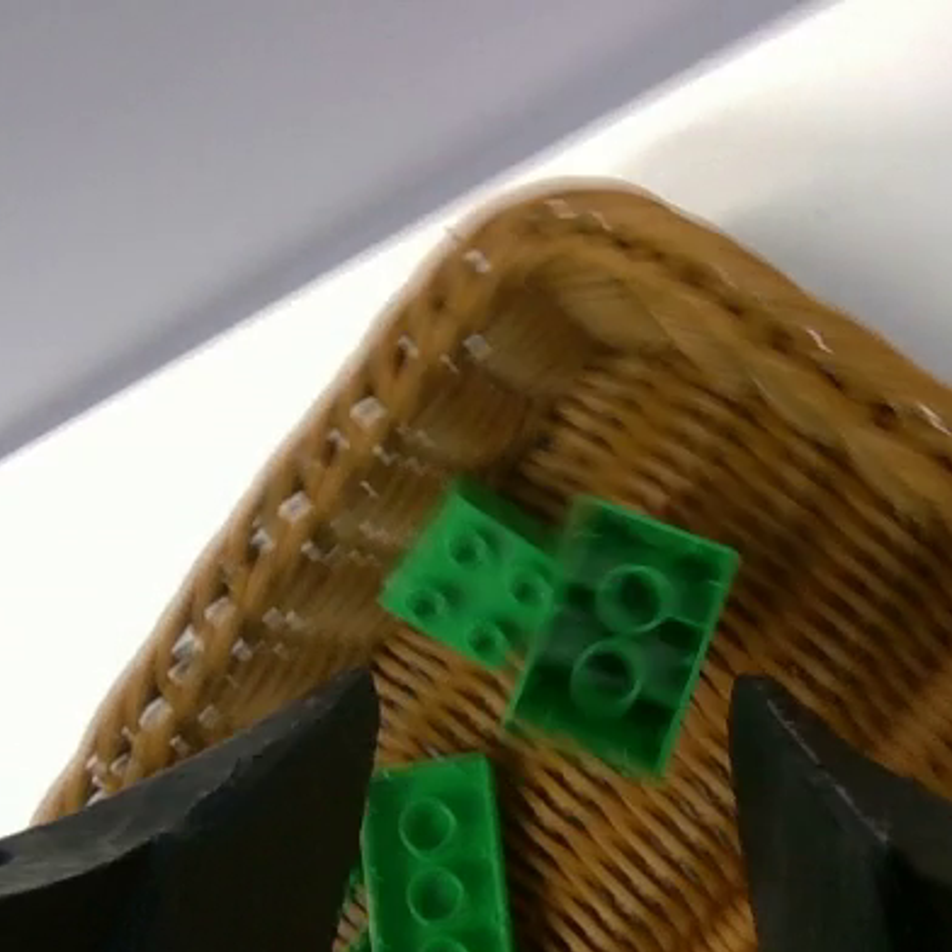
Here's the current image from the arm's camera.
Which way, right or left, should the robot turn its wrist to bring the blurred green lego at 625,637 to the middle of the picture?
right

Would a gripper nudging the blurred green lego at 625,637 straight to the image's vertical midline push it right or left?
left

